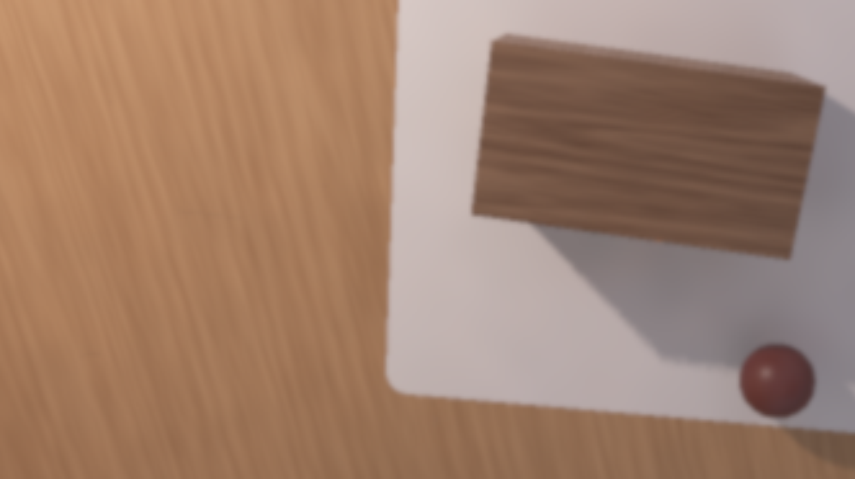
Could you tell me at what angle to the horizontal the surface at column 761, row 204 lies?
0 deg
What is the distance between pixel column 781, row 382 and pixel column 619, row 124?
0.160 metres
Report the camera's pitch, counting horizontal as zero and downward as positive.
74 deg
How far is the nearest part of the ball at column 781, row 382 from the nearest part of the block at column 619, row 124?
0.060 metres
